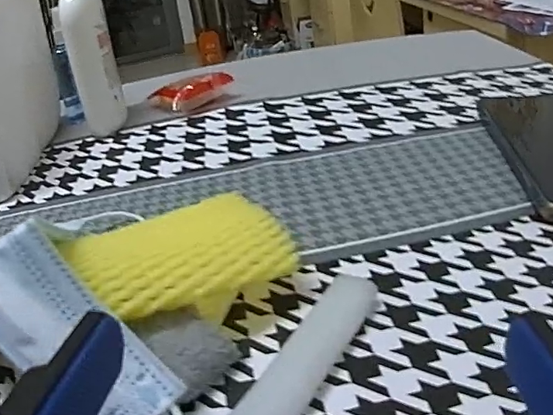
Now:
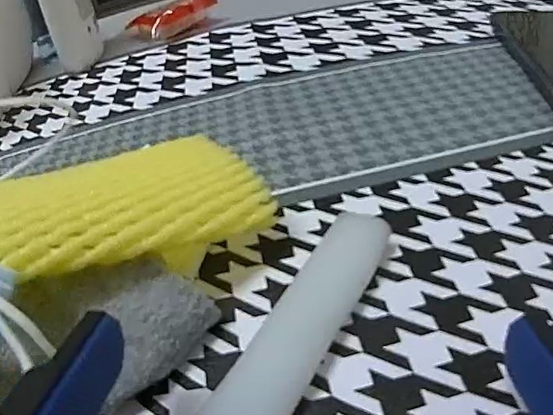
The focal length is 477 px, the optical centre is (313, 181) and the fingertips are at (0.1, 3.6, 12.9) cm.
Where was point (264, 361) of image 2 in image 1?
[274, 387]
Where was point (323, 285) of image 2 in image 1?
[321, 330]
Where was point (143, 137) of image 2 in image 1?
[169, 203]
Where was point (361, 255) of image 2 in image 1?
[352, 308]
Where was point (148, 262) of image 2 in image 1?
[184, 308]
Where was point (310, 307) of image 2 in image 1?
[311, 347]
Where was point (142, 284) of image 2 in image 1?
[179, 326]
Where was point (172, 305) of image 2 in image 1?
[203, 344]
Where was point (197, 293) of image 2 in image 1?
[223, 336]
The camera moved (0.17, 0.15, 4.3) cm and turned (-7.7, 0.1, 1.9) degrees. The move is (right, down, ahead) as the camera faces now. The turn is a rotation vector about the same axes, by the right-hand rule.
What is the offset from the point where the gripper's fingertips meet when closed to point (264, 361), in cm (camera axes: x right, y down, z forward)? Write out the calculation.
Same point in image 1: (274, 387)
Lens distortion: too large to triangulate
Estimated depth ~ 12.6 cm
Right of the camera ~ -1.4 cm
Down from the camera ~ 5.0 cm
Offset = (right, down, depth) - fingertips = (-1.4, 5.0, 12.6) - (0.1, 3.6, 12.9) = (-1.5, 1.4, -0.3) cm
Would the fingertips close on that exact spot? maybe
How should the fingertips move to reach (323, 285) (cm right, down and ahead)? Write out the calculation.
Same point in image 1: (321, 330)
Lens distortion: too large to triangulate
Estimated depth ~ 14.6 cm
Right of the camera = (x - centre x) * depth / focal length = (323 - 313) * 14.6 / 477 = 0.3 cm
Down from the camera = (y - centre y) * depth / focal length = (285 - 181) * 14.6 / 477 = 3.2 cm
Offset = (right, down, depth) - fingertips = (0.3, 3.2, 14.6) - (0.1, 3.6, 12.9) = (0.2, -0.4, 1.7) cm
Would the fingertips close on that exact spot? no
